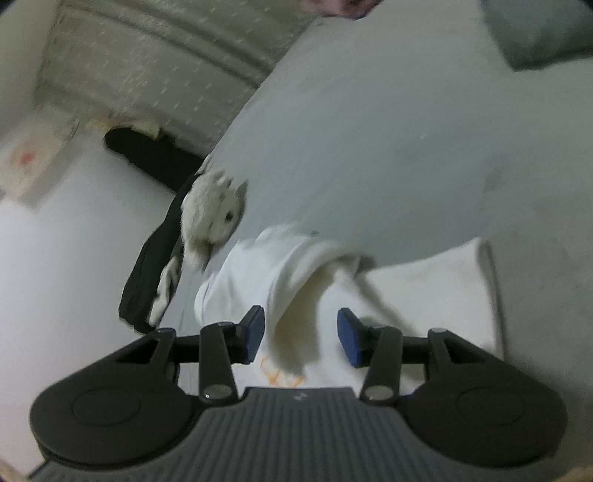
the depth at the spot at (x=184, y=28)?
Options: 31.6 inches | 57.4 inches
57.4 inches
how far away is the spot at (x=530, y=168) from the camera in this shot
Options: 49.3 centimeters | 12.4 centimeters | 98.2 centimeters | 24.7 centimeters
12.4 centimeters
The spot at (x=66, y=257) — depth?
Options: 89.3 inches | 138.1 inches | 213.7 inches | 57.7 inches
57.7 inches
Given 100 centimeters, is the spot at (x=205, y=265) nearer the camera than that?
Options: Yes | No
Yes
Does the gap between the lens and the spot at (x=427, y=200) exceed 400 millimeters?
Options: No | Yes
No
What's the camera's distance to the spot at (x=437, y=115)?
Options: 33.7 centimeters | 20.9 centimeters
20.9 centimeters
